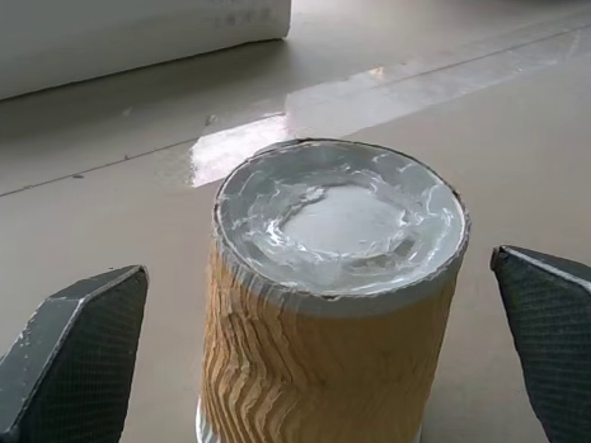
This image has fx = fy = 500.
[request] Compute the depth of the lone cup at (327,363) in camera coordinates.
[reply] 0.098 m from the camera.
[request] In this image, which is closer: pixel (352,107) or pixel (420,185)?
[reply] Pixel (420,185), I think.
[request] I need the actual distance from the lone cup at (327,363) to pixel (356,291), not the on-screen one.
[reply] Around 0.018 m.
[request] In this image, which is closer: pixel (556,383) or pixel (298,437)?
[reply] Pixel (556,383), I think.
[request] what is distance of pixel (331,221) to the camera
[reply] 0.102 m.
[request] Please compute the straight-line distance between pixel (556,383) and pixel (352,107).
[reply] Roughly 0.247 m in a straight line.
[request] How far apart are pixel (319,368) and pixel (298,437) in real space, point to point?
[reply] Best guess: 0.022 m.
